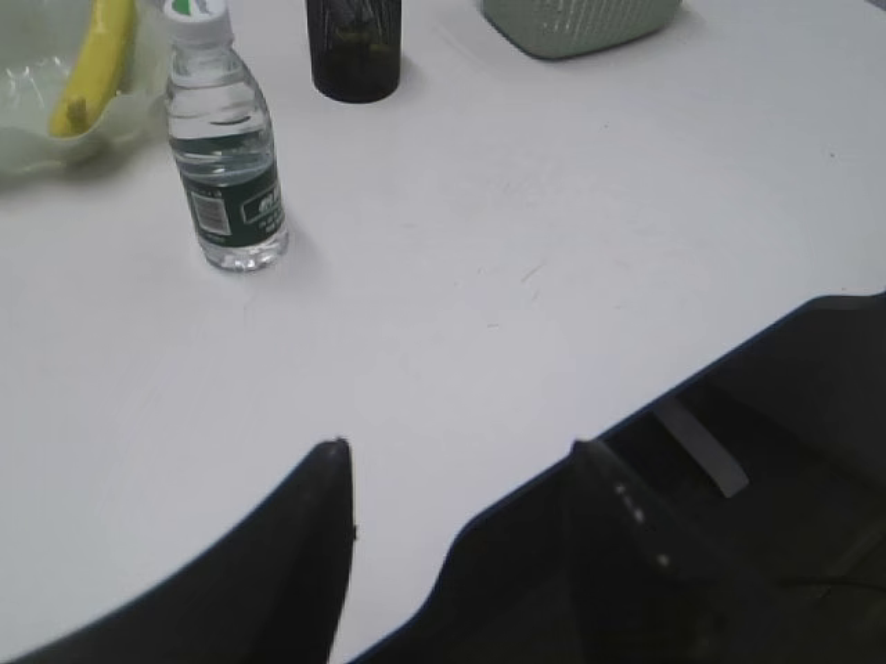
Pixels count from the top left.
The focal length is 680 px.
- Is the gripper more to the left than the bottle is?
(a) No
(b) Yes
- a
- Tell me how much farther the gripper must advance to line up with the bottle.
(a) 1638mm
(b) 923mm
(c) 293mm
(d) 520mm
- c
